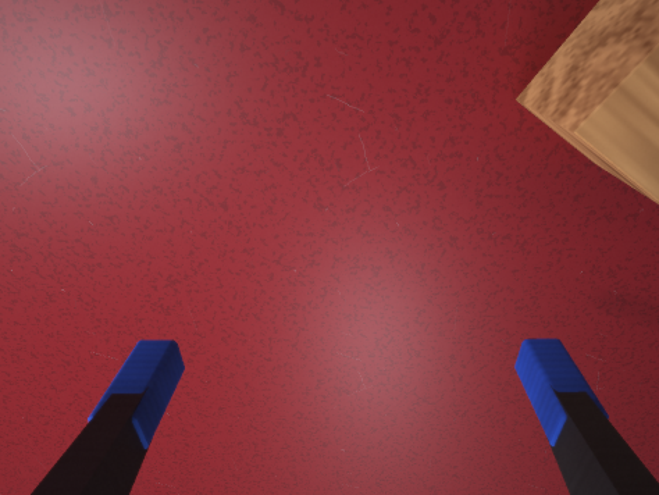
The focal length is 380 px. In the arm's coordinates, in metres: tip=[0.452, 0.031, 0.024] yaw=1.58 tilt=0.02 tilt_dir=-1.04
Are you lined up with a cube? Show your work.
Cube: at (638, 85)
Spot straight below the gripper: (354, 186)
Error right in the image ≈ 0.084 m
Error up in the image ≈ 0.056 m
Image right, in the arm's axes = (cos(yaw), sin(yaw)) = (cos(1.58), sin(1.58)) = (-0.009, 1.000)
Image up, in the arm's axes = (-sin(yaw), cos(yaw)) = (-1.000, -0.009)
Move = error right × image right + error up × image up = 0.084 × (-0.009, 1.000) + 0.056 × (-1.000, -0.009) = (-0.057, 0.083) m
New position = tip + move = (0.452, 0.031) + (-0.057, 0.083) = (0.395, 0.114) m
Length of the move = √((-0.057)² + 0.083²) = 0.101 m
Lined up (within 0.02 m)? 0.101 ≥ 0.02, so no
